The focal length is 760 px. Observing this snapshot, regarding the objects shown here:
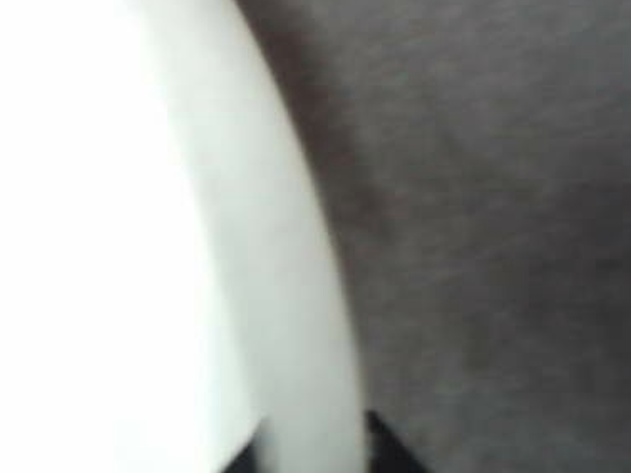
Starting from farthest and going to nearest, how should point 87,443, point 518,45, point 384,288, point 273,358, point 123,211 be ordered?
point 87,443
point 123,211
point 384,288
point 518,45
point 273,358

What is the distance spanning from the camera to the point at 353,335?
0.163 m

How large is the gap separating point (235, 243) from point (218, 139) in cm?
1.3

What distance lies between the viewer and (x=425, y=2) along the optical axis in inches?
5.34

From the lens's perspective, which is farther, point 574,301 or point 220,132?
point 574,301

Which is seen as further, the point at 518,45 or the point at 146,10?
the point at 518,45

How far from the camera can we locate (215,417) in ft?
0.557

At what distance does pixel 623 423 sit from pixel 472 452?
0.103ft

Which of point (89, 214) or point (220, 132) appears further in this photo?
point (89, 214)

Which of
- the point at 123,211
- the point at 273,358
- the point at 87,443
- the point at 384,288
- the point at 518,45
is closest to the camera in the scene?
the point at 273,358

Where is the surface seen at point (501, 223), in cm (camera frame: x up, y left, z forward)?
(0.2, -3.4, 13.7)

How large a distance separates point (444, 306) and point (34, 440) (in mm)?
141

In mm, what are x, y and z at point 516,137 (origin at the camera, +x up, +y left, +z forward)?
(17, -35, 132)

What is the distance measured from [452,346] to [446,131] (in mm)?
42

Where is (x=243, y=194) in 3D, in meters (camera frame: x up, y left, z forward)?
(0.005, 0.009, 0.093)

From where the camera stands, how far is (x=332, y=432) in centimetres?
9.2

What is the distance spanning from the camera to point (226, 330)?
0.161 metres

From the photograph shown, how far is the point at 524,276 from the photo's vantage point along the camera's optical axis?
0.137 meters

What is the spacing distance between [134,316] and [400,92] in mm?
92

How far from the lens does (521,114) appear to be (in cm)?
13.0

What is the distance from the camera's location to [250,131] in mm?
97

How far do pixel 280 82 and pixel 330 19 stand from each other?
18 millimetres

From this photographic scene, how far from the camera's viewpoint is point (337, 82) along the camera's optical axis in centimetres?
15.0
